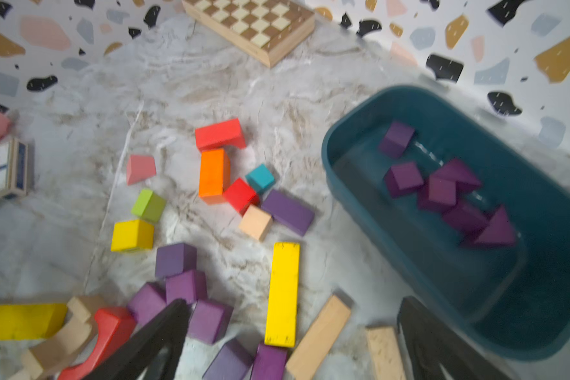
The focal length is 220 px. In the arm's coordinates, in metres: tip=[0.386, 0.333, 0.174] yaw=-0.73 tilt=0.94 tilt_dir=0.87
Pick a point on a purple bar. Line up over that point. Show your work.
Purple bar: pixel (272, 357)
Going straight down, the gripper lands at: (301, 306)
Gap right in the image ≈ -0.028 m
Gap up in the image ≈ -0.040 m
Image right, in the arm's axes = (cos(yaw), sin(yaw)) = (cos(-0.73), sin(-0.73)) = (0.745, -0.667)
Image up, in the arm's axes = (-sin(yaw), cos(yaw)) = (0.667, 0.745)
Move = gap right × image right + gap up × image up = -0.028 × (0.745, -0.667) + (-0.040) × (0.667, 0.745) = (-0.048, -0.011) m
Goal = tip + move = (0.386, 0.333) + (-0.048, -0.011) = (0.338, 0.322) m
Distance to move = √((-0.048)² + (-0.011)²) = 0.049 m
Already lined up (within 0.02 m)? 0.049 ≥ 0.02, so no
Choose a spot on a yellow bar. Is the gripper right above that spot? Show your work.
Yellow bar: pixel (285, 266)
Going straight down, the gripper lands at: (301, 306)
Gap right in the image ≈ -0.017 m
Gap up in the image ≈ 0.036 m
Image right, in the arm's axes = (cos(yaw), sin(yaw)) = (cos(-0.73), sin(-0.73)) = (0.745, -0.667)
Image up, in the arm's axes = (-sin(yaw), cos(yaw)) = (0.667, 0.745)
Move = gap right × image right + gap up × image up = -0.017 × (0.745, -0.667) + 0.036 × (0.667, 0.745) = (0.011, 0.038) m
Goal = tip + move = (0.386, 0.333) + (0.011, 0.038) = (0.397, 0.371) m
Distance to move = √(0.011² + 0.038²) = 0.040 m
Lined up (within 0.02 m)? 0.040 ≥ 0.02, so no
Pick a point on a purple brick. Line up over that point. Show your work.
Purple brick: pixel (285, 208)
Going straight down, the gripper lands at: (301, 306)
Gap right in the image ≈ -0.019 m
Gap up in the image ≈ 0.097 m
Image right, in the arm's axes = (cos(yaw), sin(yaw)) = (cos(-0.73), sin(-0.73)) = (0.745, -0.667)
Image up, in the arm's axes = (-sin(yaw), cos(yaw)) = (0.667, 0.745)
Move = gap right × image right + gap up × image up = -0.019 × (0.745, -0.667) + 0.097 × (0.667, 0.745) = (0.051, 0.085) m
Goal = tip + move = (0.386, 0.333) + (0.051, 0.085) = (0.437, 0.418) m
Distance to move = √(0.051² + 0.085²) = 0.099 m
Already lined up (within 0.02 m)? 0.099 ≥ 0.02, so no
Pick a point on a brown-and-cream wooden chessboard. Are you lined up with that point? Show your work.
Brown-and-cream wooden chessboard: pixel (266, 23)
Going straight down, the gripper lands at: (301, 306)
Gap right in the image ≈ -0.058 m
Gap up in the image ≈ 0.403 m
Image right, in the arm's axes = (cos(yaw), sin(yaw)) = (cos(-0.73), sin(-0.73)) = (0.745, -0.667)
Image up, in the arm's axes = (-sin(yaw), cos(yaw)) = (0.667, 0.745)
Move = gap right × image right + gap up × image up = -0.058 × (0.745, -0.667) + 0.403 × (0.667, 0.745) = (0.226, 0.339) m
Goal = tip + move = (0.386, 0.333) + (0.226, 0.339) = (0.612, 0.672) m
Distance to move = √(0.226² + 0.339²) = 0.407 m
Lined up (within 0.02 m)? 0.407 ≥ 0.02, so no
